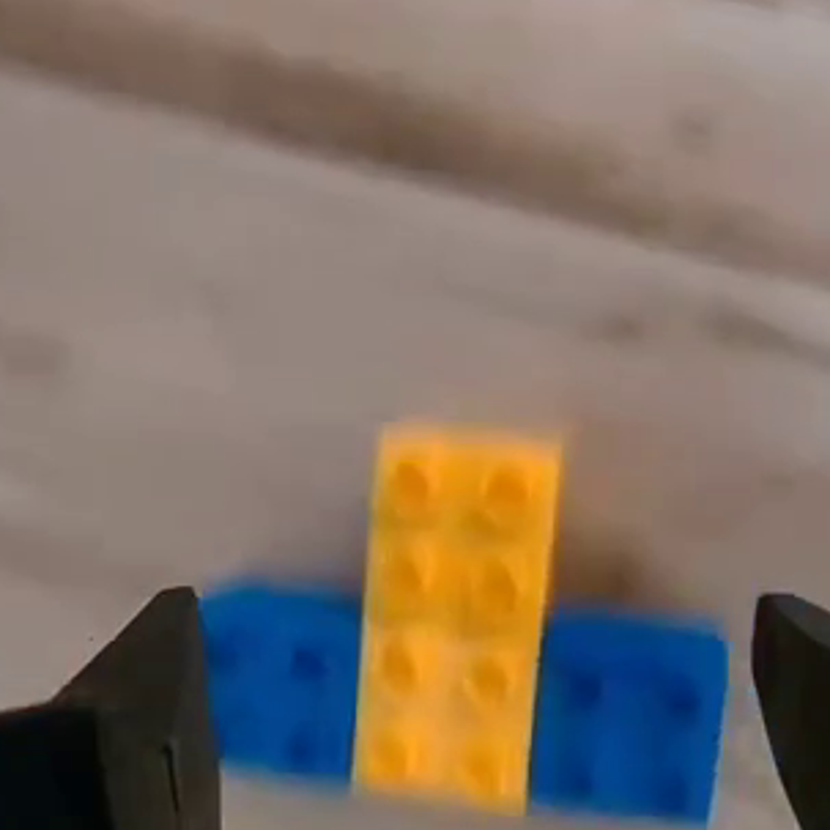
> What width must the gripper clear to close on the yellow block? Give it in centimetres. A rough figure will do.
About 3 centimetres
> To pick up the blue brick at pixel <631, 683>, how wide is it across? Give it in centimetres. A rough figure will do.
About 3 centimetres
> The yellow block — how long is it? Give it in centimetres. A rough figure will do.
About 6 centimetres
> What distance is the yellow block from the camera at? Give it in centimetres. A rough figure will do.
About 14 centimetres
